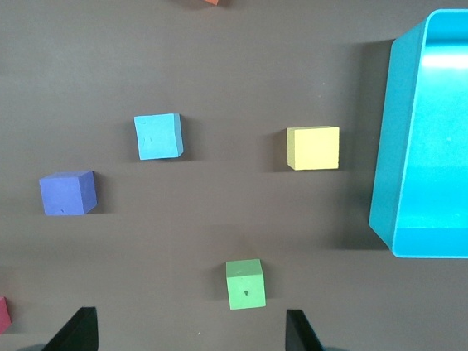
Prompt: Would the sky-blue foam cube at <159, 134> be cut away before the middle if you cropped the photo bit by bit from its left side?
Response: Yes.

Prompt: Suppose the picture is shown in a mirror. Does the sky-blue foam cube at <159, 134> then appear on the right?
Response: Yes.

